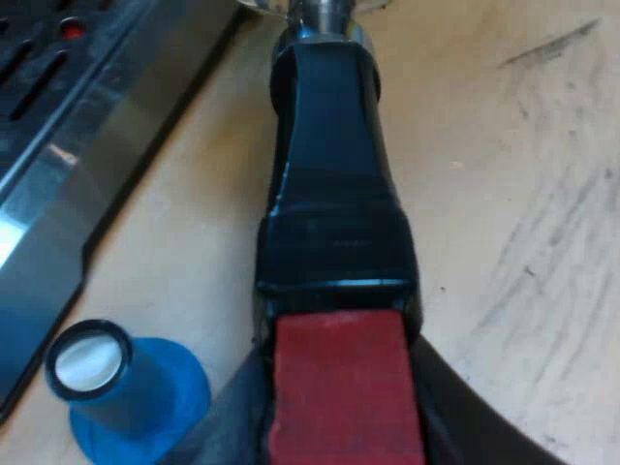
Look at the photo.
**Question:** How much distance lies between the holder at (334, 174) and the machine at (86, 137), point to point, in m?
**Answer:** roughly 0.147 m

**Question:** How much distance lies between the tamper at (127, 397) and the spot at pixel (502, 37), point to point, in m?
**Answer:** roughly 0.267 m

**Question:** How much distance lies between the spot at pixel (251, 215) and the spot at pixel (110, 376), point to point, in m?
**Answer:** roughly 0.118 m

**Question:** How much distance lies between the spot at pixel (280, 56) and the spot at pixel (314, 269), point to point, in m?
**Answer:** roughly 0.070 m

